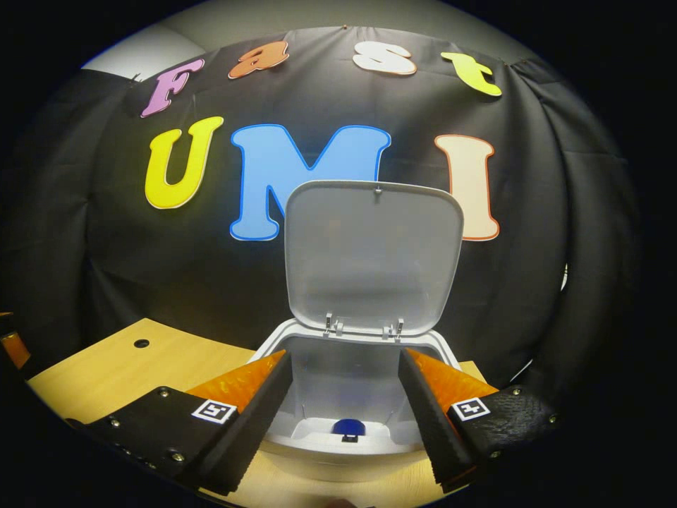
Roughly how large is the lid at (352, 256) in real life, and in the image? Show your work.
Actual size ~ 19.8 cm
Edges: (285, 253), (457, 262)
Apparent size = sqrt((457 - 285)**2 + (262 - 253)**2) = 172 px
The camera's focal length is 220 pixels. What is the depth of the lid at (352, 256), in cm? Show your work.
Distance = focal length * actual size / apparent size = 220 * 19.8 / 172 = 25.3 cm
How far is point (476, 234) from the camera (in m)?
0.462
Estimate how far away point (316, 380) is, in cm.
29.2
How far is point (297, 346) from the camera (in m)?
0.270
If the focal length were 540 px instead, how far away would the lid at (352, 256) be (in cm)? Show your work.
Distance = focal length * actual size / apparent size = 540 * 19.8 / 172 = 62.2 cm
